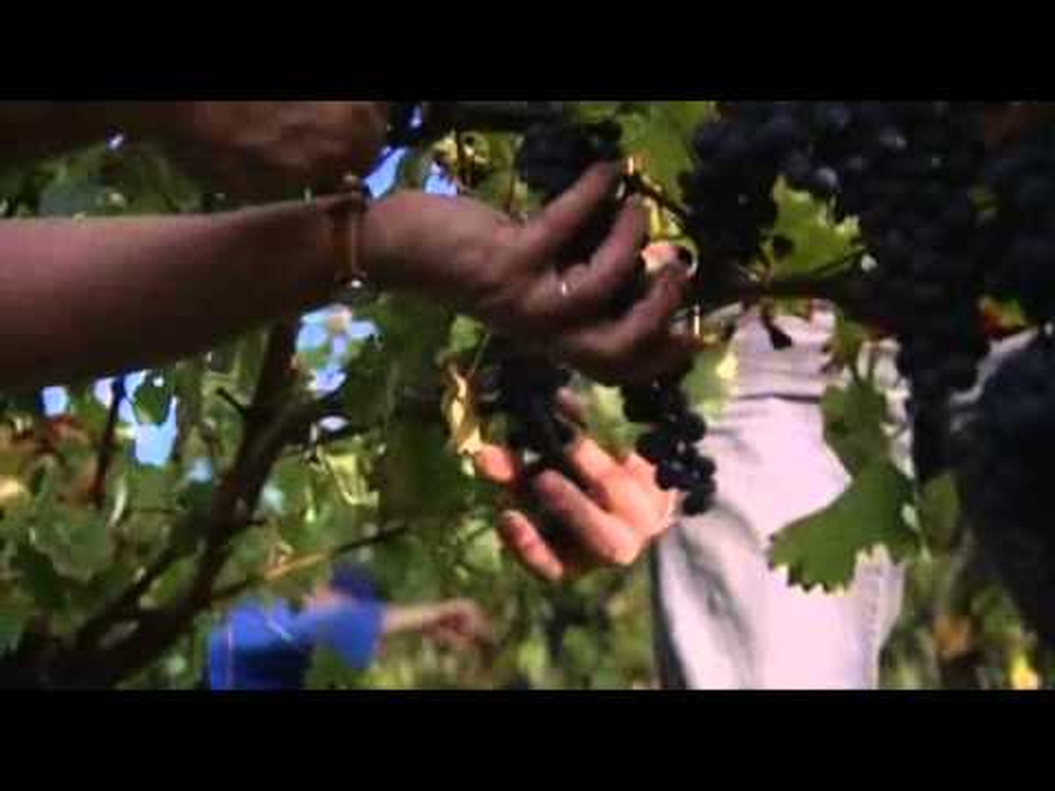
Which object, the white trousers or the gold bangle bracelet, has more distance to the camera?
white trousers
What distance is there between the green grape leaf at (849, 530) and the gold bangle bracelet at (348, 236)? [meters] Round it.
0.5
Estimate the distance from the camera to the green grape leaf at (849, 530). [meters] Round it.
2.5
